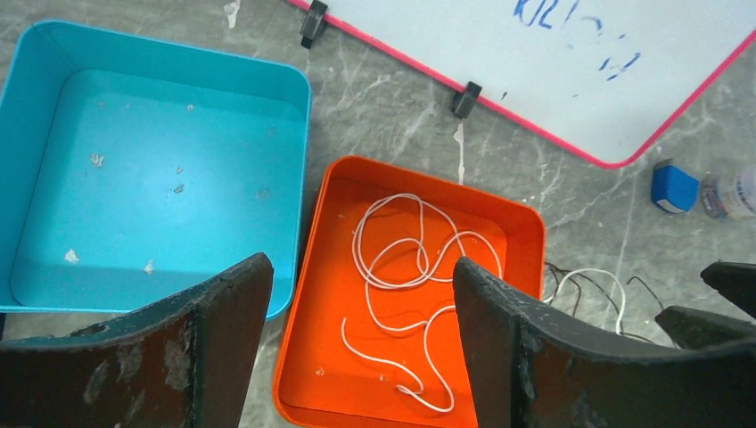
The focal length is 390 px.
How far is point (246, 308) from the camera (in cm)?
12.0
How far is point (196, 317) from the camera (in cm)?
8.7
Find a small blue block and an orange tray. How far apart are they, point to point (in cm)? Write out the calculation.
Small blue block: at (673, 185), depth ≈ 41.4 cm
Orange tray: at (334, 388), depth ≈ 29.4 cm
Gap across the image ≈ 39.2 cm
Depth gap = 41.4 - 29.4 = 12.0 cm
Total distance = sqrt(gap across the image^2 + depth gap^2) = sqrt(39.2^2 + 12.0^2) = 41.0 cm
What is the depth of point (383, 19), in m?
0.33
